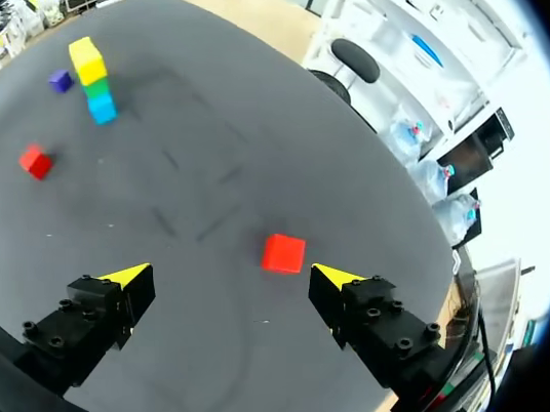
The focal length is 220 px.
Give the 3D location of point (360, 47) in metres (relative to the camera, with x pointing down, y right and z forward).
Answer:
(-0.791, 0.485, 0.836)

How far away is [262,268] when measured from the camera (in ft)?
0.684

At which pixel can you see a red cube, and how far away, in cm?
[283,254], 18.8 cm

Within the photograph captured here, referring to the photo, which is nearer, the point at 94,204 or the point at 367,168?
the point at 94,204

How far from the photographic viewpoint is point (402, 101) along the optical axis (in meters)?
1.226

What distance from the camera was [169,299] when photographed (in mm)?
171

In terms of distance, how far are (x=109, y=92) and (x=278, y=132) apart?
0.229 m

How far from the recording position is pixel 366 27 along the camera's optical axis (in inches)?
35.60

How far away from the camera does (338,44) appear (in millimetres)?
849

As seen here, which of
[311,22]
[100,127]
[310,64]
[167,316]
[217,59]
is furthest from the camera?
[311,22]

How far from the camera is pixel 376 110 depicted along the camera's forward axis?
1.355m

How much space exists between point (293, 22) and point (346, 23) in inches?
57.22

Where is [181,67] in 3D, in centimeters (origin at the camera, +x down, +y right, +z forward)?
(-21.9, -14.0, 26.5)

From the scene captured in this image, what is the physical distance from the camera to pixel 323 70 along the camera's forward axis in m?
1.309

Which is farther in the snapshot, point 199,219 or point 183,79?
point 183,79

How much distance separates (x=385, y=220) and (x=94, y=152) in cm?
38.9

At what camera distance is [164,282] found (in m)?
0.175

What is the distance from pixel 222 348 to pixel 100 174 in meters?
0.227
